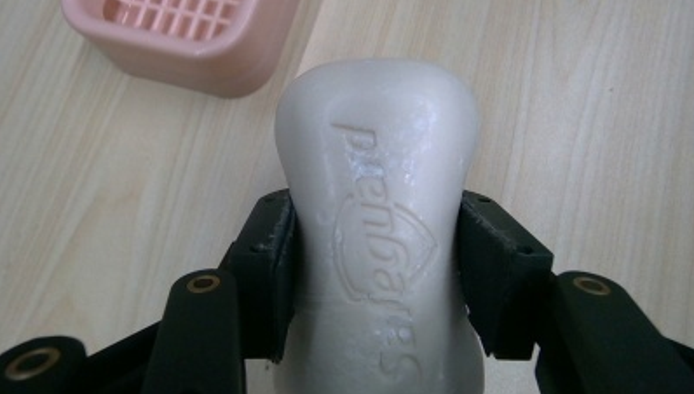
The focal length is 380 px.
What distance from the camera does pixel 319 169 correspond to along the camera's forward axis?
0.246 ft

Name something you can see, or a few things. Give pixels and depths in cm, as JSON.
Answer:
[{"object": "white soap", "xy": [381, 222], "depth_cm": 7.2}]

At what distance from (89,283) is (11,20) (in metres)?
0.146

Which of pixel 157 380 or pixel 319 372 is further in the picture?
pixel 319 372

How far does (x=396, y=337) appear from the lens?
68 millimetres

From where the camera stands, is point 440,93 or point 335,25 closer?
point 440,93

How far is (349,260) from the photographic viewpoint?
0.071 meters

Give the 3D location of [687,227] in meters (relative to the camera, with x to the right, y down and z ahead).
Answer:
(0.133, 0.012, 0.150)

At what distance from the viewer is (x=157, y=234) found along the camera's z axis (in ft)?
0.540

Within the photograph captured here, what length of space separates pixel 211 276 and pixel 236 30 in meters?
0.110

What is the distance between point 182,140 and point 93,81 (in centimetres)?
5.8

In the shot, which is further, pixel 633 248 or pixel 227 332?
pixel 633 248

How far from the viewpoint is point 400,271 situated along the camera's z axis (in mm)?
71

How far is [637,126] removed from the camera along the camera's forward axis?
15.8 cm

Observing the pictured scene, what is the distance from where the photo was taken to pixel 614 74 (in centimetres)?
16.2

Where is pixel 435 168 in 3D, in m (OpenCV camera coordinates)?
(0.017, -0.006, 0.075)

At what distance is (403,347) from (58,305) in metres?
0.167

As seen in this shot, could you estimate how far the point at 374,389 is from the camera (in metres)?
0.068
